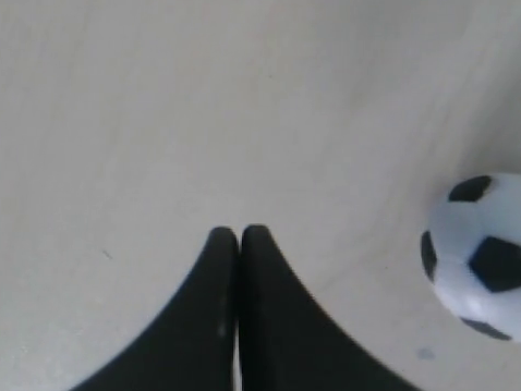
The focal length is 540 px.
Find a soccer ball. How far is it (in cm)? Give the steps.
Location: (511, 258)
Opposite edges: (507, 174), (507, 340)
Size in pixels = 340 - 174 = 166 px
Actual size ≈ 3.3 cm
Depth = focal length · actual size / size in pixels = 540 · 3.3 / 166 = 10.7 cm
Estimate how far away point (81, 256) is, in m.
0.157
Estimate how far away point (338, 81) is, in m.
0.130
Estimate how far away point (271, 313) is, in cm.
8.2
